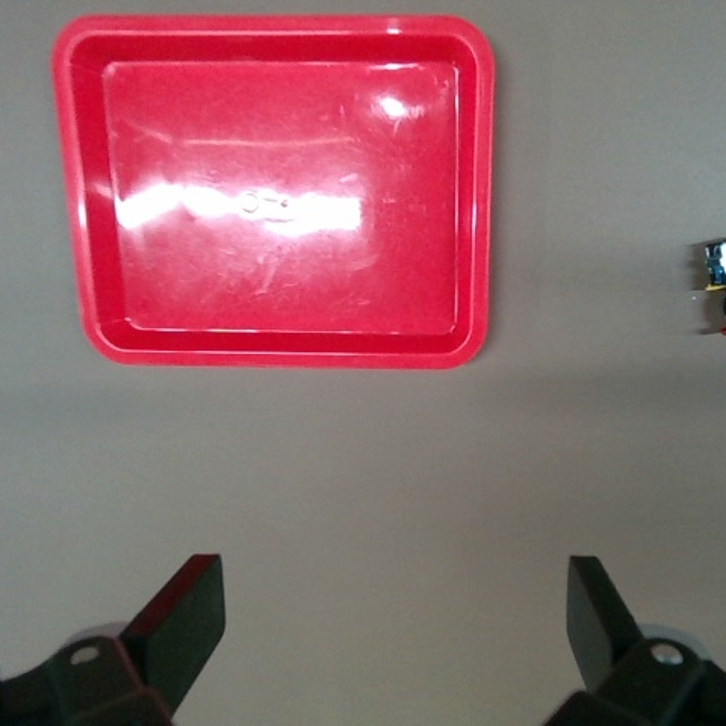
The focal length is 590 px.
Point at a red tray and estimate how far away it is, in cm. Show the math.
Pixel: (279, 177)
Opposite edges: (67, 192), (489, 192)
Apparent size = 489 - 67 = 422 px
Real size: about 33.2 cm
Distance = focal length * real size / apparent size = 590 * 33.2 / 422 = 46.4 cm
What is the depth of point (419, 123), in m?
0.47
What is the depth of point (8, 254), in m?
0.50
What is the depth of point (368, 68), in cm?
45.9
